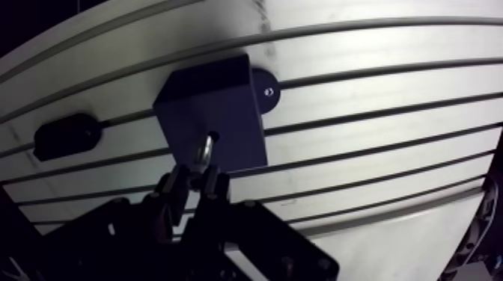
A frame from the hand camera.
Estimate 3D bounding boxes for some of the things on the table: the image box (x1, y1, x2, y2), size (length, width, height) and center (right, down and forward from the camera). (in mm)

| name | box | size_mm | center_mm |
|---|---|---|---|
| black plastic part | [34, 114, 103, 161] | [104, 41, 24] | [-217, -6, 283] |

